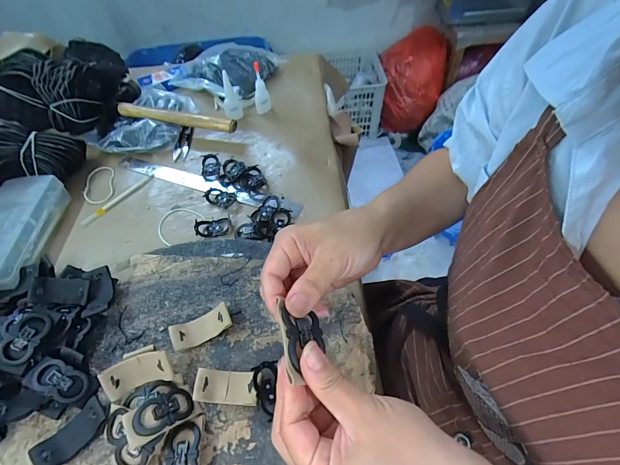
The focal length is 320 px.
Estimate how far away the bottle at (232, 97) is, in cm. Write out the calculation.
Edges: (222, 69), (236, 120)
Physical size ≈ 9.1 cm
Size in pixels = √((236 - 222)² + (120 - 69)²) = 53 px
Distance = focal length · physical size / size in pixels = 320 · 9.1 / 53 = 54.9 cm
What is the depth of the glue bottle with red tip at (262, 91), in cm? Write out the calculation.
Edges: (256, 61), (263, 114)
Physical size ≈ 9.5 cm
Size in pixels = √((263 - 256)² + (114 - 61)²) = 53 px
Distance = focal length · physical size / size in pixels = 320 · 9.5 / 53 = 57.4 cm
